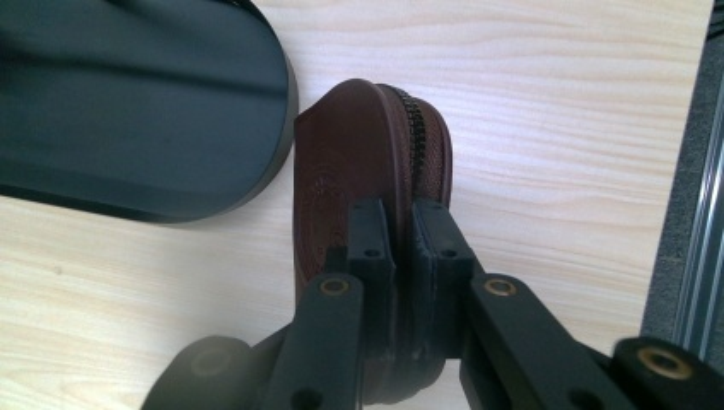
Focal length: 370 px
Say whether point (x=94, y=101) sits closer to the lens than point (x=395, y=199) does. Write 1 for yes and 0 for no.
Answer: 0
I need the actual distance from point (x=395, y=199) to point (x=94, y=101), not the on-screen one. Use m.
Answer: Approximately 0.24 meters.
Camera distance of point (x=388, y=70)? Use m.
Answer: Approximately 0.24 meters.
How far back from the lens is point (x=513, y=255)? Use m.
Answer: Approximately 0.25 meters.
From the camera, how far is point (x=526, y=89)? Use m.
Answer: Approximately 0.24 meters.
What's the depth of point (x=28, y=175) in this frame? Use m.
Answer: Approximately 0.25 meters.
